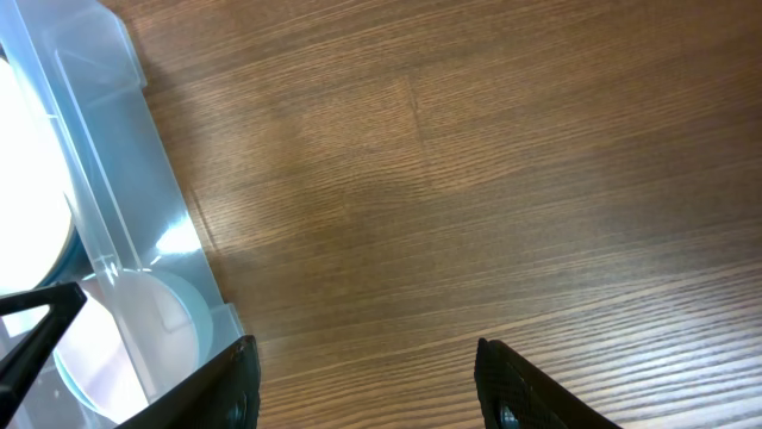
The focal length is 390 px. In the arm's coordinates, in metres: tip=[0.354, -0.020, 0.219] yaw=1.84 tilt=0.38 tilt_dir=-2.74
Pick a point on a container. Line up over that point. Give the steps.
Container: at (64, 37)
Going straight down, the gripper lands at: (393, 240)
Offset right in the picture ≈ -0.210 m
Offset up in the picture ≈ 0.137 m
Picture right, in the arm's axes = (cos(yaw), sin(yaw)) = (cos(1.84), sin(1.84)) = (-0.266, 0.964)
Picture up, in the arm's axes = (-sin(yaw), cos(yaw)) = (-0.964, -0.266)
Move = offset right × picture right + offset up × picture up = -0.210 × (-0.266, 0.964) + 0.137 × (-0.964, -0.266) = (-0.076, -0.239) m
Target = tip + move = (0.354, -0.020) + (-0.076, -0.239) = (0.278, -0.259) m
Length of the move = √((-0.076)² + (-0.239)²) = 0.251 m
Lined up before the move (within 0.02 m)? 0.251 ≥ 0.02, so no
